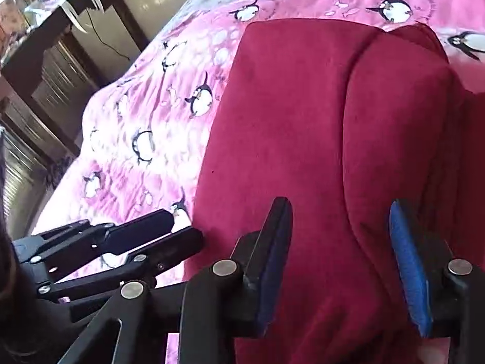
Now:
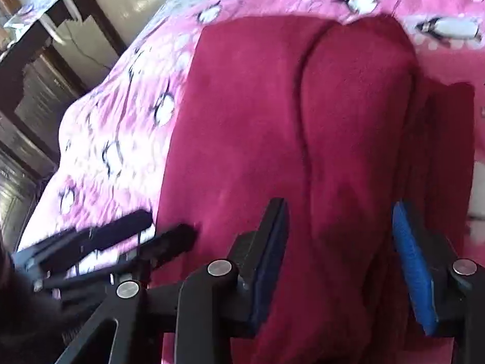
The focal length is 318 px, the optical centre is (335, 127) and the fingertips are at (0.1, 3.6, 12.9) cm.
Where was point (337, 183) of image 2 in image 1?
[374, 180]
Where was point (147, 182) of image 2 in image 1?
[180, 170]
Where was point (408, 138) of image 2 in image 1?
[445, 140]
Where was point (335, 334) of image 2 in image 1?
[376, 318]
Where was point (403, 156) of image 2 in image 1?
[440, 154]
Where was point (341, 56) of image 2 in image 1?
[383, 62]
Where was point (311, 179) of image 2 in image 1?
[349, 176]
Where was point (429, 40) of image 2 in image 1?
[460, 52]
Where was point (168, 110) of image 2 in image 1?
[205, 103]
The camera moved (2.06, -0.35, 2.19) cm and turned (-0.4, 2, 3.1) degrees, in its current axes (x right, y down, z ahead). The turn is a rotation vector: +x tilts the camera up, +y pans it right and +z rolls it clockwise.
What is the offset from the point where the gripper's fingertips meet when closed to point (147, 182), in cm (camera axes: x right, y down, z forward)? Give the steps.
In image 1: (180, 170)
Lens distortion: too large to triangulate
Estimated depth ≈ 28.8 cm
Right of the camera ≈ -19.8 cm
Down from the camera ≈ 5.8 cm
From the fingertips = (right, down, depth) - fingertips = (-19.8, 5.8, 28.8) - (0.1, 3.6, 12.9) = (-19.9, 2.2, 15.9) cm
If I closed now, would that point be between the fingertips? no
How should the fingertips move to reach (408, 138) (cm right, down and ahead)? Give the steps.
In image 1: (445, 140)
Lens distortion: too large to triangulate
Estimated depth ≈ 15.3 cm
Right of the camera = (x - centre x) × depth / focal length = (408 - 335) × 15.3 / 318 = 3.5 cm
Down from the camera = (y - centre y) × depth / focal length = (138 - 127) × 15.3 / 318 = 0.5 cm
From the fingertips = (right, down, depth) - fingertips = (3.5, 0.5, 15.3) - (0.1, 3.6, 12.9) = (3.4, -3.1, 2.4) cm
If I closed now, would that point be between the fingertips? no
